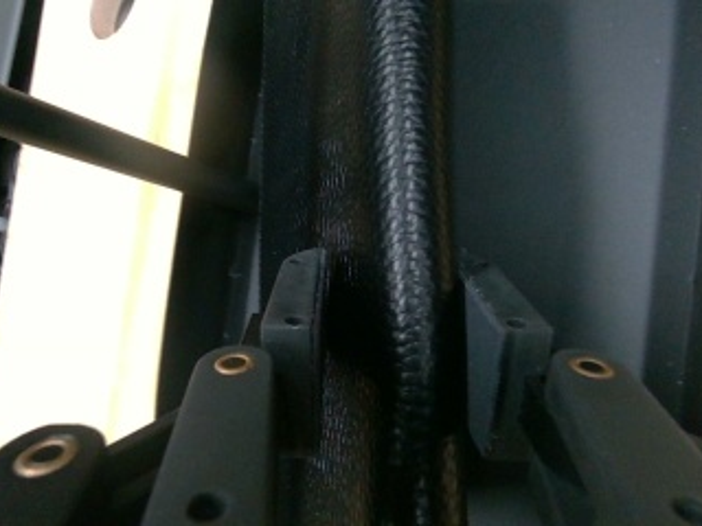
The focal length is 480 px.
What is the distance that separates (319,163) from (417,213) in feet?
0.126

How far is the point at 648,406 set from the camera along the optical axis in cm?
6.2

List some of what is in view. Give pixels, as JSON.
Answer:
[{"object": "black braided cord", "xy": [409, 196]}]

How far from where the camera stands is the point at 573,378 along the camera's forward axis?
0.224ft

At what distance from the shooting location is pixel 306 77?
138mm

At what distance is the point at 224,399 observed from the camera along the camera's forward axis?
63mm

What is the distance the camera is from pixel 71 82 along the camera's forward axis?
11.17 inches

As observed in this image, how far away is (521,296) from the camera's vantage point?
3.30 inches

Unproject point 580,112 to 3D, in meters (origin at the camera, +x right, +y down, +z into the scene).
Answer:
(0.063, -0.041, 0.132)

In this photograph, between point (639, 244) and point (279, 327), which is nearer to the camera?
point (279, 327)

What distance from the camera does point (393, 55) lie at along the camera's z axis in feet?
0.328

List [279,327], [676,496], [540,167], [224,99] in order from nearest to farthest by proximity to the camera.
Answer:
[676,496], [279,327], [540,167], [224,99]

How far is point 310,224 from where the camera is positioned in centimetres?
12.1

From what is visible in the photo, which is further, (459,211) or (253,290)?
(253,290)

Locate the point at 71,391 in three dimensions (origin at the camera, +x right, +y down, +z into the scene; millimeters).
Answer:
(-150, 69, 250)

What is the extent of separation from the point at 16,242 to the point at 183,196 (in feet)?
0.677

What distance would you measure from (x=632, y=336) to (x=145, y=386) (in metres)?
0.197
